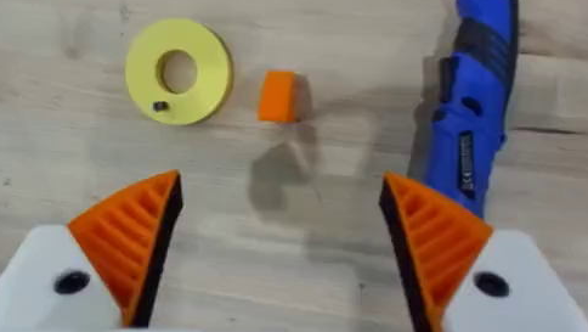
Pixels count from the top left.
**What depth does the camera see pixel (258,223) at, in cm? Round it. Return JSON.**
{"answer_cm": 39}

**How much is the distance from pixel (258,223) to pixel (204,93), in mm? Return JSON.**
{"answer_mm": 122}

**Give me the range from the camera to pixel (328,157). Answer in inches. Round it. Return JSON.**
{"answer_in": 15}

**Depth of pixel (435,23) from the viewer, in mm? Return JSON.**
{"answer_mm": 369}

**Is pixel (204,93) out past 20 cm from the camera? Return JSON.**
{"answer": true}

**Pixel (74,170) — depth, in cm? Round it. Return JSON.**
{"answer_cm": 40}

